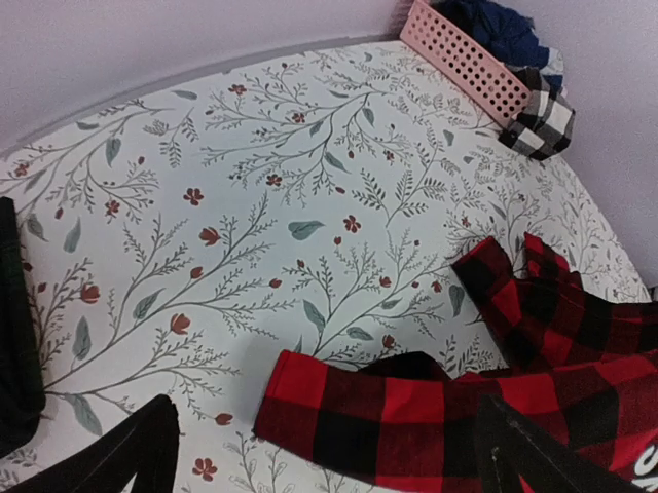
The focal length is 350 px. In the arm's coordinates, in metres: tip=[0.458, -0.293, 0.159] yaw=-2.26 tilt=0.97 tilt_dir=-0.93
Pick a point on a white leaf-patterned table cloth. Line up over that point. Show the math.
White leaf-patterned table cloth: pixel (222, 221)
Spot straight below the gripper: (258, 412)
Gap right in the picture ≈ -0.038 m
Gap up in the picture ≈ 0.146 m
Picture right, in the arm's axes = (cos(yaw), sin(yaw)) = (cos(-2.26), sin(-2.26)) = (-0.636, -0.772)
Picture up, in the arm's axes = (-sin(yaw), cos(yaw)) = (0.772, -0.636)
Move = gap right · picture right + gap up · picture up = -0.038 · (-0.636, -0.772) + 0.146 · (0.772, -0.636) = (0.137, -0.064) m
New position = tip + move = (0.458, -0.293) + (0.137, -0.064) = (0.595, -0.357) m
Length of the move = √(0.137² + (-0.064)²) = 0.151 m
Lined up before the move (within 0.02 m)? 0.151 ≥ 0.02, so no
